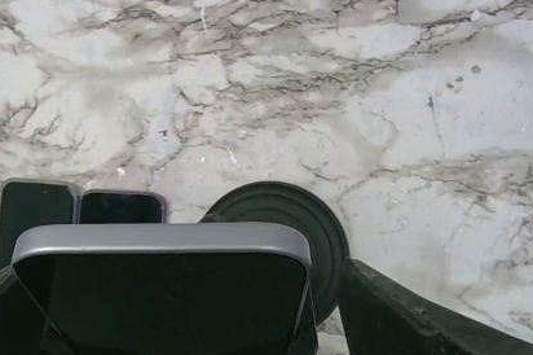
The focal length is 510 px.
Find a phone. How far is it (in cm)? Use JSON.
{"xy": [100, 205], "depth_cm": 39.9}
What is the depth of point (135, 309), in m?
0.135
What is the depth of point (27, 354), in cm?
13.3
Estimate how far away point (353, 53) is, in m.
0.362
